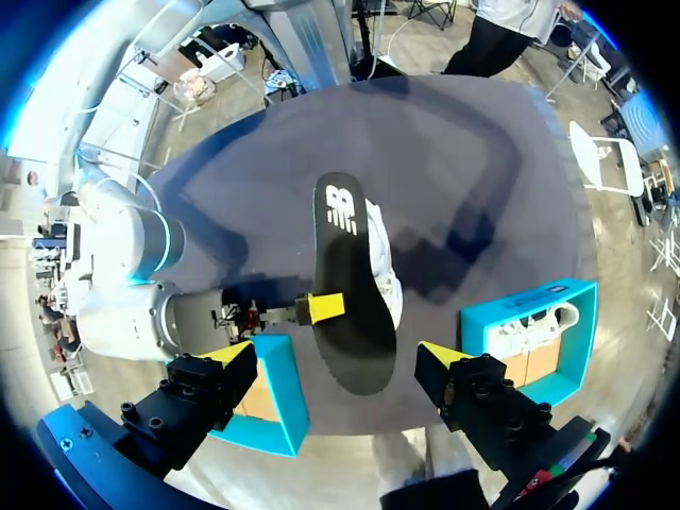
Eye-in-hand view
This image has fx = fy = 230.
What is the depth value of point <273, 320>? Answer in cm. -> Around 20 centimeters
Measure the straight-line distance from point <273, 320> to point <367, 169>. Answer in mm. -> Around 411 millimeters
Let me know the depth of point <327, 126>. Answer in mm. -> Around 504 millimeters
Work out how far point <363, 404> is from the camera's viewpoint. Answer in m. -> Around 0.49 meters
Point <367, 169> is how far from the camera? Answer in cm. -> Around 49 centimeters
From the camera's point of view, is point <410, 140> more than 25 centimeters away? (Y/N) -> Y
